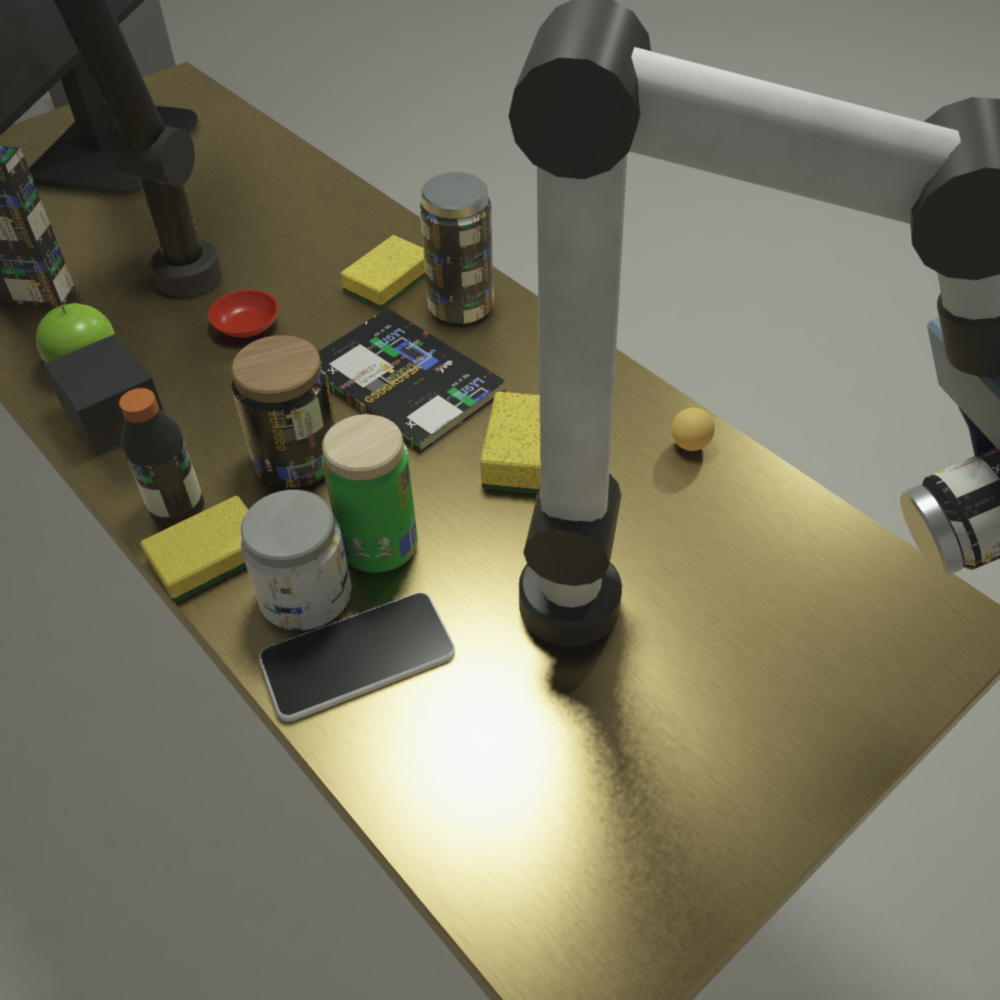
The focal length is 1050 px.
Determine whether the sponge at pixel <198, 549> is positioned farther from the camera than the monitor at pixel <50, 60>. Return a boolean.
false
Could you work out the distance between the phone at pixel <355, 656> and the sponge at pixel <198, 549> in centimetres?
18.3
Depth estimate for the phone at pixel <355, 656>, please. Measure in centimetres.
88.8
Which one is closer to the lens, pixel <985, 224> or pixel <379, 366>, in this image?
pixel <985, 224>
